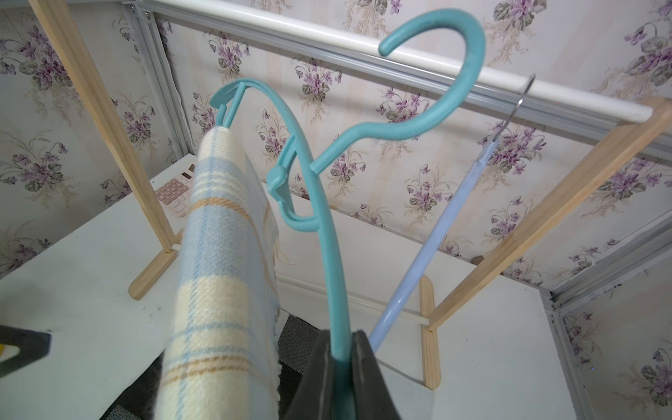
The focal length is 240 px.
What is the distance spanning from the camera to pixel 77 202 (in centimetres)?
56.3

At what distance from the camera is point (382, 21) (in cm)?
44.3

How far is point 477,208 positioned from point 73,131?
0.951 metres

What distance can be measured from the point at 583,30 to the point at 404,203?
1.402ft

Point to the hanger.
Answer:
[334, 276]

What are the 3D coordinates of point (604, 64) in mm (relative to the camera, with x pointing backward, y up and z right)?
(-376, 216, 426)

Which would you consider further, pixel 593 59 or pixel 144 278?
pixel 144 278

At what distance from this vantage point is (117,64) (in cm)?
55.3

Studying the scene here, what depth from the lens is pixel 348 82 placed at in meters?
0.526

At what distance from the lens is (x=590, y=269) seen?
1.889 feet

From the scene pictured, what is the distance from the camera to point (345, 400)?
72 mm

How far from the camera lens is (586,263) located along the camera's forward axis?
22.76 inches

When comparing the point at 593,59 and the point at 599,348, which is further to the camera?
the point at 599,348

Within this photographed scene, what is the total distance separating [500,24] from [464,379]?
59.8 centimetres

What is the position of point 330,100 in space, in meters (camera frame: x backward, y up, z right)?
(-0.562, 0.241, -0.018)

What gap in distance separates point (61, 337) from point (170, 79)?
0.586 metres

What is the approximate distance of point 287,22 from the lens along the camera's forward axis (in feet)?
0.701

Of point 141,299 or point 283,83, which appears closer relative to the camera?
point 141,299
